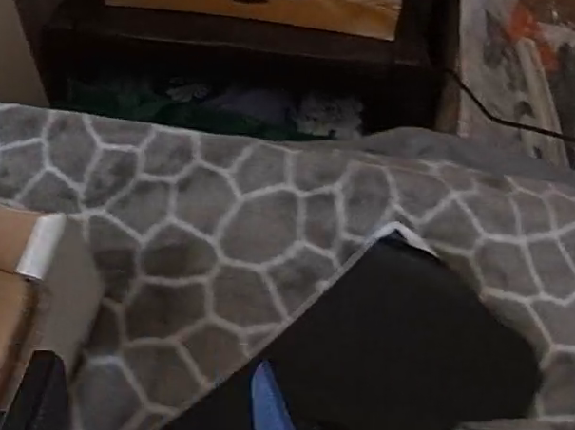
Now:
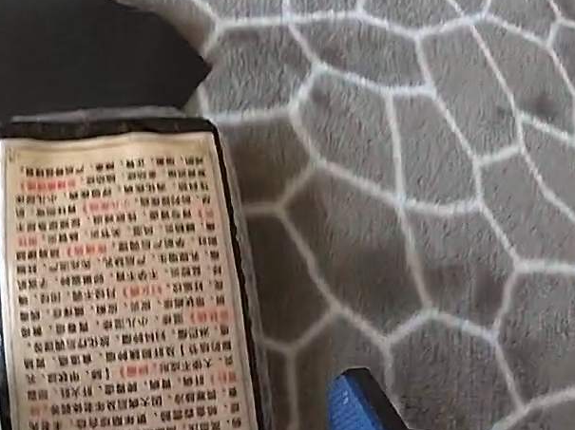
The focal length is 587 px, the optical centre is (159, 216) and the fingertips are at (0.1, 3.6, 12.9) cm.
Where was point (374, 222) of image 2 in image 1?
out of view
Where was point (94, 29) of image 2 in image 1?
[487, 344]
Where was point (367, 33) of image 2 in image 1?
out of view
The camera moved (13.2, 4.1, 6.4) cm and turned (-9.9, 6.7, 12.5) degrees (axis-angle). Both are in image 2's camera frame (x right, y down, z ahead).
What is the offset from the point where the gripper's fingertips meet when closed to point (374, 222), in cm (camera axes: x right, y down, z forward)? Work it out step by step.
Match in image 1: out of view, so can't triangulate
Depth by eye ≈ 14.3 cm
Right of the camera ≈ 5.5 cm
Down from the camera ≈ 0.2 cm
From the fingertips = (right, down, depth) - fingertips = (5.5, 0.2, 14.3) - (0.1, 3.6, 12.9) = (5.4, -3.4, 1.4) cm
Between the fingers? no
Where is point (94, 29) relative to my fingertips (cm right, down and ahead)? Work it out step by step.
Match in image 1: (487, 344)
Lens distortion: too large to triangulate
Depth by eye ≈ 16.5 cm
Right of the camera ≈ -1.9 cm
Down from the camera ≈ -5.5 cm
From the fingertips = (right, down, depth) - fingertips = (-1.9, -5.5, 16.5) - (0.1, 3.6, 12.9) = (-2.0, -9.1, 3.6) cm
Between the fingers? no
